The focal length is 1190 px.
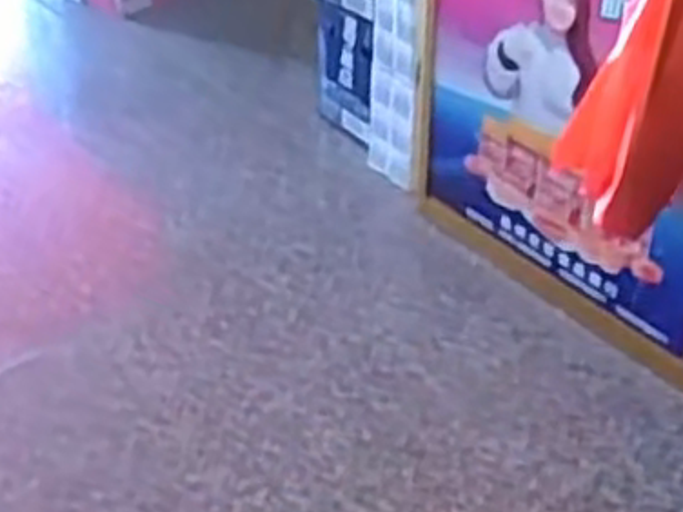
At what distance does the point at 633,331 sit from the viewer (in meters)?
1.710

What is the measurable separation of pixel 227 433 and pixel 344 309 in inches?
13.19

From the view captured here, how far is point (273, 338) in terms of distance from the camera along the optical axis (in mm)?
1761

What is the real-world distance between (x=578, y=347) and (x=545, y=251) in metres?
0.171

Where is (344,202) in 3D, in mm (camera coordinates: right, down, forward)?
(5, -96, 2112)

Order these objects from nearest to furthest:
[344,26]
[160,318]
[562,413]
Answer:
1. [562,413]
2. [160,318]
3. [344,26]

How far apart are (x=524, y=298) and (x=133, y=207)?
71.3 centimetres

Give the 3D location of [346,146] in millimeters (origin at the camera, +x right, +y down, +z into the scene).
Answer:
(9, -214, 2305)

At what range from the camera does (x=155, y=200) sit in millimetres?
2133

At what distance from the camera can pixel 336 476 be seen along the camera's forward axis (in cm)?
151.6

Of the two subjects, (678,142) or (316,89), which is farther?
(316,89)

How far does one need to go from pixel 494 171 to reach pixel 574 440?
48.1cm

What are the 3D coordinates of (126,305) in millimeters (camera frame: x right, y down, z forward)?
(-334, 77, 1848)

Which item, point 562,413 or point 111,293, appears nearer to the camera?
point 562,413

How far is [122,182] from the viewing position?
2.195 meters

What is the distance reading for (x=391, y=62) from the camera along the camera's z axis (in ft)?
6.607

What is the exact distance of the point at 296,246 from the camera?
6.512 feet

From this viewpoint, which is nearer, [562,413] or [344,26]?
[562,413]

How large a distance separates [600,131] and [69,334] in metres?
0.830

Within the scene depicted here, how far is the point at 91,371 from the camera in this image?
1.711 m

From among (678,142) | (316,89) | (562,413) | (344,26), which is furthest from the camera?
(316,89)

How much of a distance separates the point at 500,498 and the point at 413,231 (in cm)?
63.1

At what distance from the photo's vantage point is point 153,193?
216.7 centimetres
